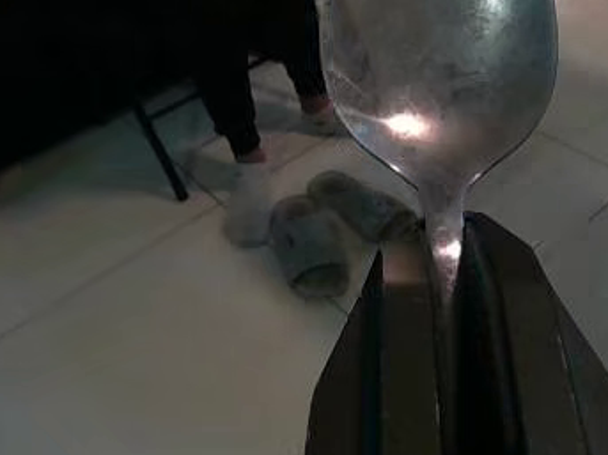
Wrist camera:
From this vantage point, how far off is the silver spoon at [436, 34]? A rough figure will do.
110 mm.
Of the two, the point at [530, 2] and the point at [188, 200], which is closest to the camera?
The point at [530, 2].
Estimate the distance from the camera to the point at [261, 192]. A rough figure will do.
1327 mm.
If you measured from the camera, would the point at [566, 365] or the point at [263, 218] be closer?
The point at [566, 365].
Which is farther from the spot the photo was taken from, the point at [311, 208] or the point at [394, 377]?
The point at [311, 208].
